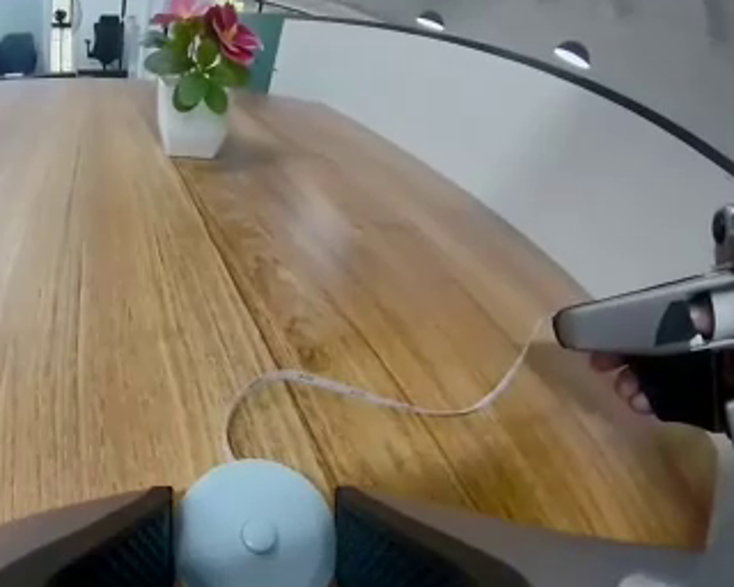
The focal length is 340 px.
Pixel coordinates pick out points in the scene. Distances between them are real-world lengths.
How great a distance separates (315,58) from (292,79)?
124mm

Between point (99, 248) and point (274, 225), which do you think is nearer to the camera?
point (99, 248)

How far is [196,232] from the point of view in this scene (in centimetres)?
20.8

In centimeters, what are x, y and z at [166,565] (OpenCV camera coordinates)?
(-4.8, 7.3, 6.5)

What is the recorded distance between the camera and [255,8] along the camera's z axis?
480.8 centimetres

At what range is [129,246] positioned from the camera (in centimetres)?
17.0

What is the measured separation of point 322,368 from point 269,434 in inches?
1.85

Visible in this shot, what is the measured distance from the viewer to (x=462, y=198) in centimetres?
54.7

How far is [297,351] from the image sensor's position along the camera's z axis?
16.5 centimetres

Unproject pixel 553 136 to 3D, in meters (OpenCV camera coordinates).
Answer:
(0.273, -0.219, 0.478)

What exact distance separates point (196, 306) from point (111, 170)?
0.599 ft

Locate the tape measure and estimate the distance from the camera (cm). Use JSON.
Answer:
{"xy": [258, 542], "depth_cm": 7.5}

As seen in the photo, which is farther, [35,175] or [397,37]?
[397,37]

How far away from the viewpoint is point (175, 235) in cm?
19.6

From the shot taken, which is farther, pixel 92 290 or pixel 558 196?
pixel 558 196

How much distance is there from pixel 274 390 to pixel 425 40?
0.71 metres

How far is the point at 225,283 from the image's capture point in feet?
0.60

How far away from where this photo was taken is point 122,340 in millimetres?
123
